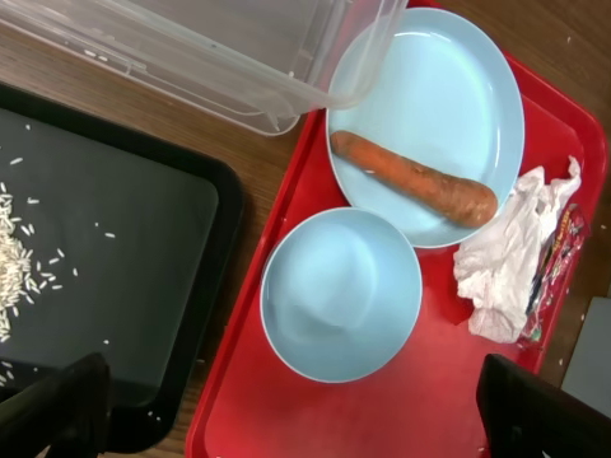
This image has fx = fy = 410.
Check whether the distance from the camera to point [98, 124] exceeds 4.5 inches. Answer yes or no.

yes

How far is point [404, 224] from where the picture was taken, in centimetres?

~33.6 centimetres

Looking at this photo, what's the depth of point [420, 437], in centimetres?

~36.6 centimetres

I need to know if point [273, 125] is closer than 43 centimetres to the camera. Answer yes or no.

yes

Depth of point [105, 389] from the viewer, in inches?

~3.7 inches

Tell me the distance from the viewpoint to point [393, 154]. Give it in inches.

~12.2 inches

